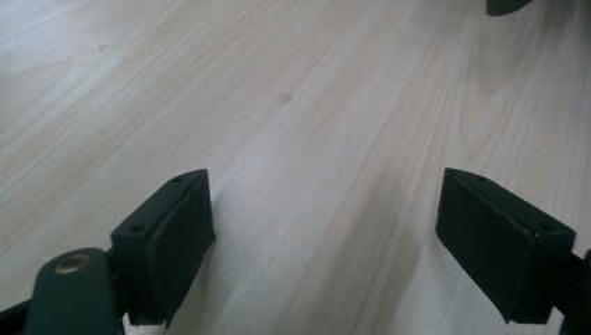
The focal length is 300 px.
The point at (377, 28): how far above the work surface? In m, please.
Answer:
0.000 metres
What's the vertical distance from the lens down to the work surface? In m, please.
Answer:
0.105 metres
